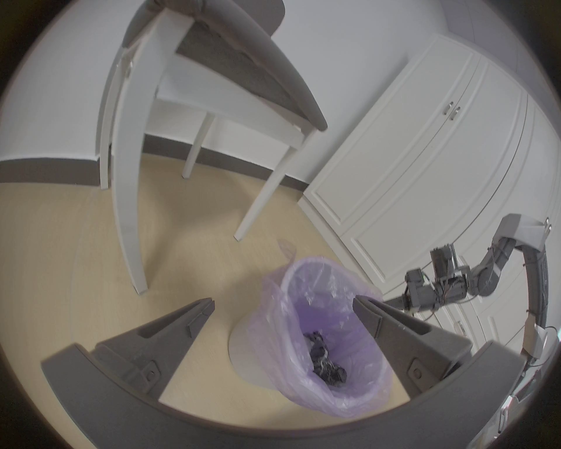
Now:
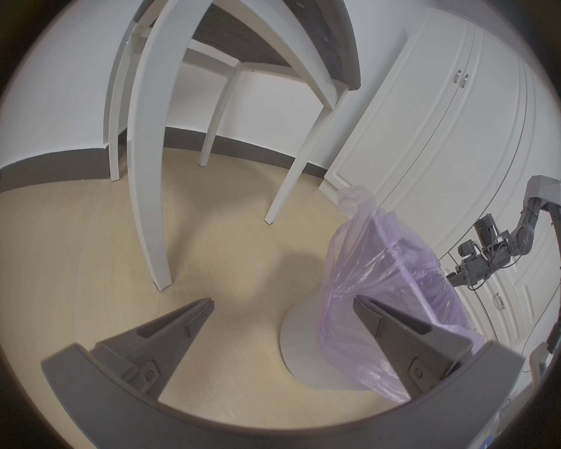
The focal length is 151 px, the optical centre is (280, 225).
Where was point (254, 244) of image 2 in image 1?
[220, 259]
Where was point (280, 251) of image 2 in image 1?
[243, 266]
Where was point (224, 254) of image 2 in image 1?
[192, 266]
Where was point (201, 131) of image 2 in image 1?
[188, 142]
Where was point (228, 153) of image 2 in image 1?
[212, 163]
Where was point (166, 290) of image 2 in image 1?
[143, 294]
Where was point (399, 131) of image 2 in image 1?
[378, 158]
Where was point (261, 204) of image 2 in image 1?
[234, 220]
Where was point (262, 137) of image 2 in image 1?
[246, 151]
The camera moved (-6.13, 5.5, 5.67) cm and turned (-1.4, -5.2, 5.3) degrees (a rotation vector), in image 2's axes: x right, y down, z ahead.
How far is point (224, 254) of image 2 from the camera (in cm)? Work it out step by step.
Same point in image 1: (192, 266)
Lens distortion: too large to triangulate
Depth by eye ≈ 31.4 cm
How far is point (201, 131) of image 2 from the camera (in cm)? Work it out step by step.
Same point in image 1: (188, 142)
Lens distortion: too large to triangulate
Depth by eye ≈ 57.3 cm
